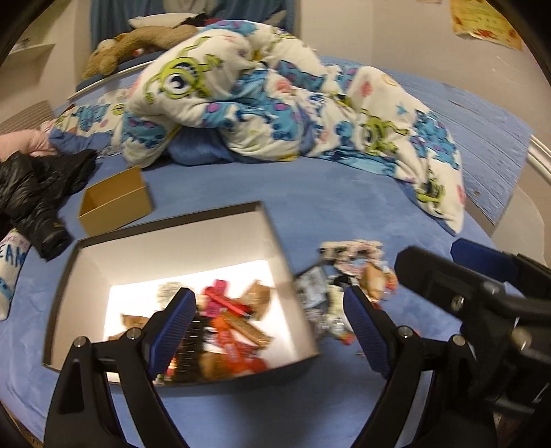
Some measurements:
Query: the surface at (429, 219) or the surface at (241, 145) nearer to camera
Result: the surface at (429, 219)
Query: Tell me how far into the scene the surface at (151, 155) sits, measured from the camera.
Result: approx. 62.0 cm
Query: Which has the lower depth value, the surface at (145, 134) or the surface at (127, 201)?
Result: the surface at (127, 201)
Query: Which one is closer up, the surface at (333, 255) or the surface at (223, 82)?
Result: the surface at (333, 255)
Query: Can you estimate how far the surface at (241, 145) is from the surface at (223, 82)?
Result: approx. 20.6 cm
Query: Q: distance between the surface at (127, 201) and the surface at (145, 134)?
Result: approx. 26.8 cm
